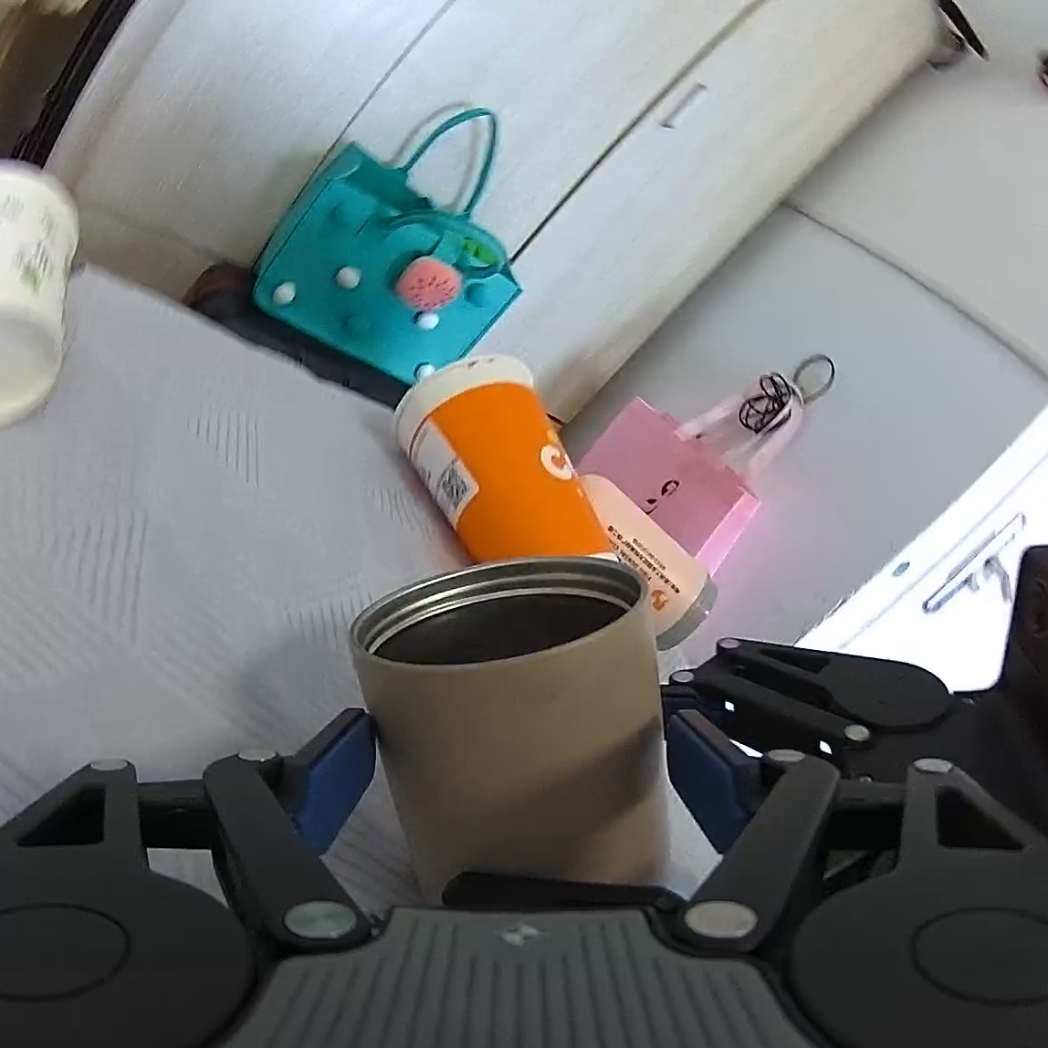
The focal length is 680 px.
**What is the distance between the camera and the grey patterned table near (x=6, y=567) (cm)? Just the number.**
16.3

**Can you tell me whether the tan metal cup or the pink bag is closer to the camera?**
tan metal cup

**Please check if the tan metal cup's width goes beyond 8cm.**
No.

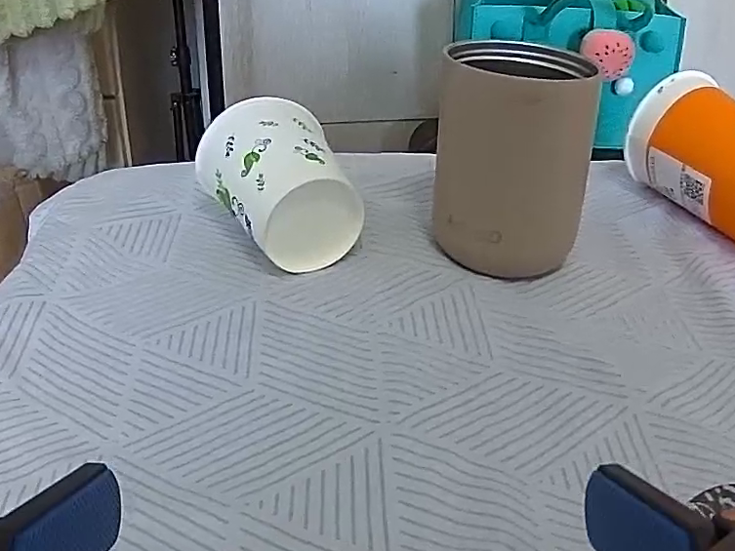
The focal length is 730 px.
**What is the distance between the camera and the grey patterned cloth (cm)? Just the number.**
28.7

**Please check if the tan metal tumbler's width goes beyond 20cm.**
No.

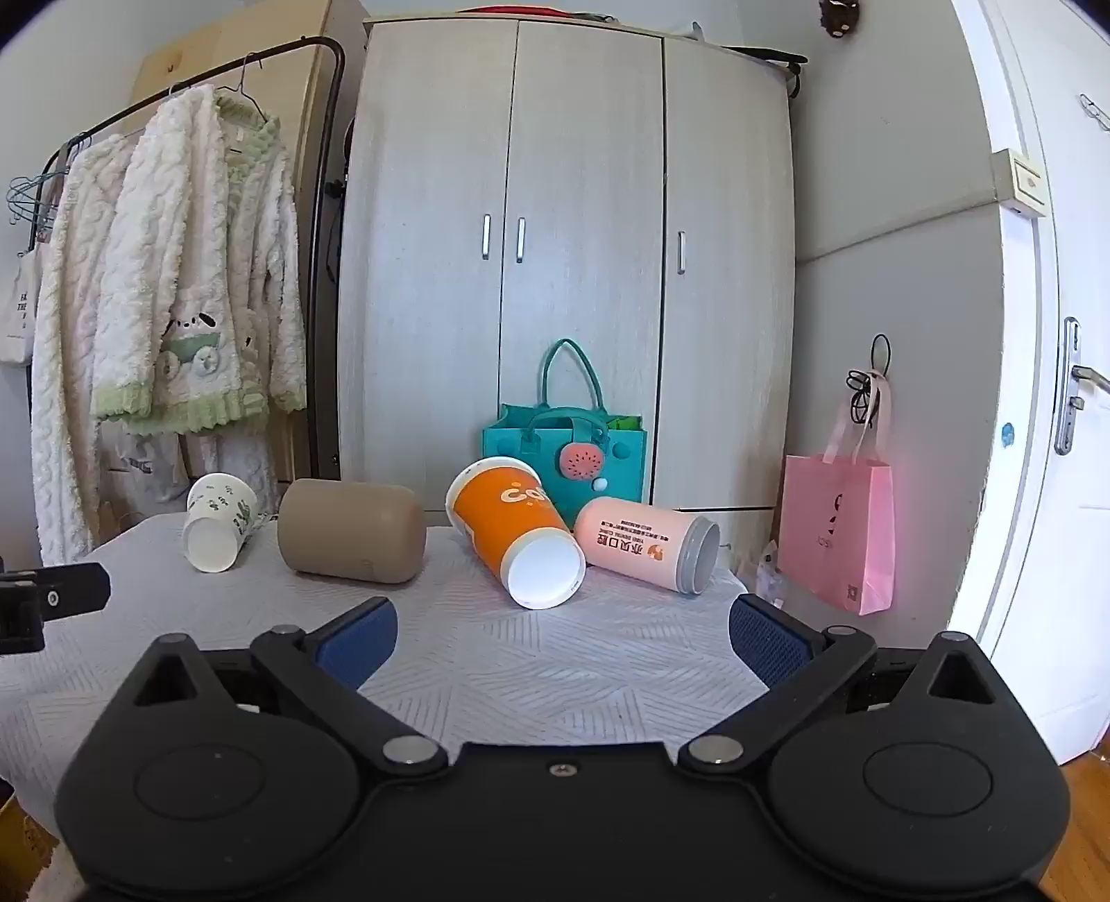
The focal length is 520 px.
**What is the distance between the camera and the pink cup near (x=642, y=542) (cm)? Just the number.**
39.4

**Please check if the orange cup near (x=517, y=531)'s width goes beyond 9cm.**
No.

